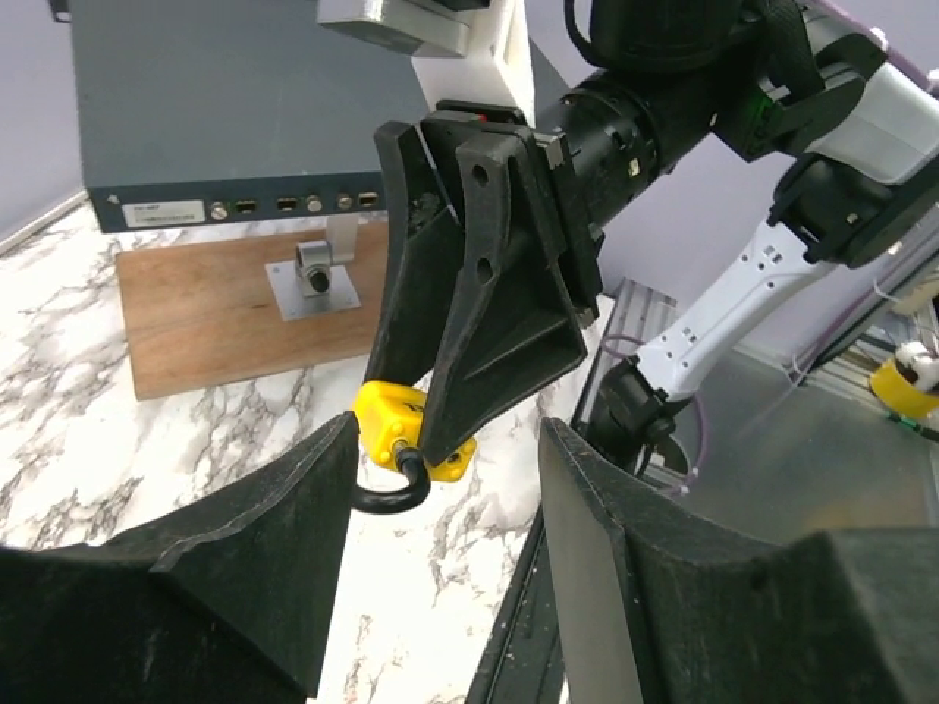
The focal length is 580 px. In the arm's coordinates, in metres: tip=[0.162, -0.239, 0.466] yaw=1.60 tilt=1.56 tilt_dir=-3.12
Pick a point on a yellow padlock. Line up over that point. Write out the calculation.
Yellow padlock: at (389, 409)
Where the gripper would land: (419, 515)
Offset right in the image ≈ -0.013 m
Offset up in the image ≈ 0.050 m
Image right, in the arm's axes = (cos(yaw), sin(yaw)) = (cos(1.60), sin(1.60)) = (-0.029, 1.000)
Image up, in the arm's axes = (-sin(yaw), cos(yaw)) = (-1.000, -0.029)
Move = offset right · image right + offset up · image up = -0.013 · (-0.029, 1.000) + 0.050 · (-1.000, -0.029) = (-0.050, -0.014) m
Goal = tip + move = (0.162, -0.239) + (-0.050, -0.014) = (0.112, -0.253) m
Length of the move = √((-0.050)² + (-0.014)²) = 0.052 m
Lined up already (within 0.02 m)? 0.052 ≥ 0.02, so no
